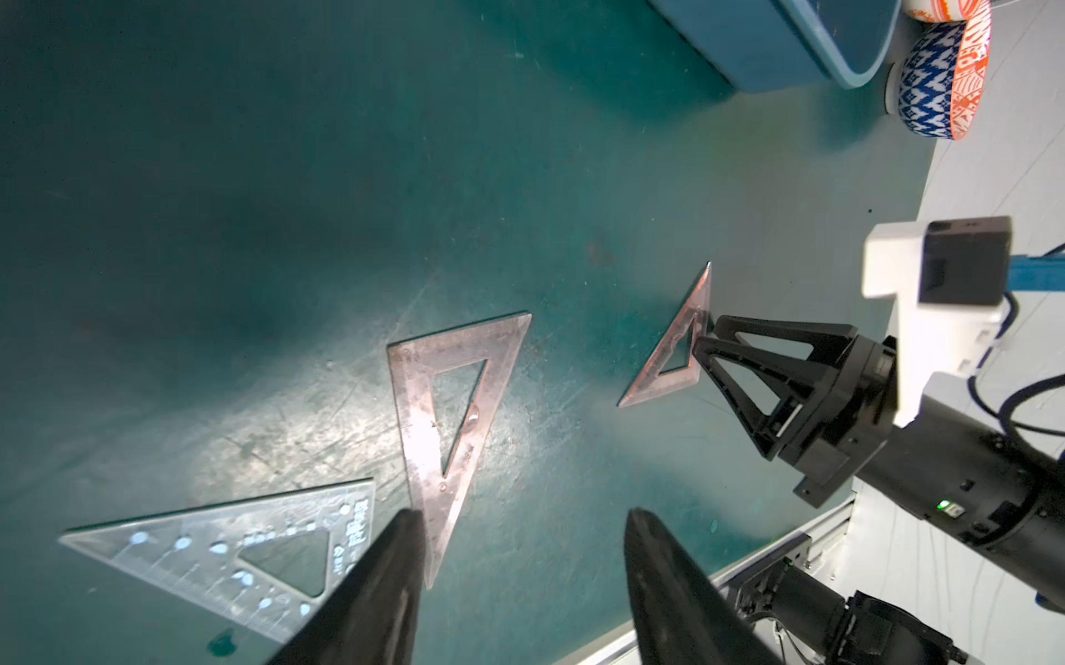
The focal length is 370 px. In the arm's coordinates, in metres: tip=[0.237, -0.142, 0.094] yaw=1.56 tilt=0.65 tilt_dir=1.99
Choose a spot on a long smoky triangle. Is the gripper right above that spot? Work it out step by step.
Long smoky triangle: pixel (418, 415)
Where the gripper would land: (419, 411)
Error right in the image: about -0.001 m
Error up in the image: about -0.002 m
Image right, in the arm's axes = (cos(yaw), sin(yaw)) = (cos(1.56), sin(1.56)) = (0.011, 1.000)
Image up, in the arm's axes = (-sin(yaw), cos(yaw)) = (-1.000, 0.011)
Move = error right * image right + error up * image up = -0.001 * (0.011, 1.000) + (-0.002) * (-1.000, 0.011) = (0.002, -0.001) m
Target = tip + move = (0.237, -0.142) + (0.002, -0.001) = (0.239, -0.143) m
Length of the move = sqrt(0.002^2 + (-0.001)^2) = 0.002 m
Lined up (within 0.02 m)? 0.002 < 0.02, so yes
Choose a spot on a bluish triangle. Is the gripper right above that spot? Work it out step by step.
Bluish triangle: pixel (173, 547)
Where the gripper would land: (419, 411)
Error right in the image: about -0.085 m
Error up in the image: about -0.025 m
Image right, in the arm's axes = (cos(yaw), sin(yaw)) = (cos(1.56), sin(1.56)) = (0.011, 1.000)
Image up, in the arm's axes = (-sin(yaw), cos(yaw)) = (-1.000, 0.011)
Move = error right * image right + error up * image up = -0.085 * (0.011, 1.000) + (-0.025) * (-1.000, 0.011) = (0.024, -0.085) m
Target = tip + move = (0.237, -0.142) + (0.024, -0.085) = (0.261, -0.227) m
Length of the move = sqrt(0.024^2 + (-0.085)^2) = 0.088 m
Lined up (within 0.02 m)? 0.088 >= 0.02, so no
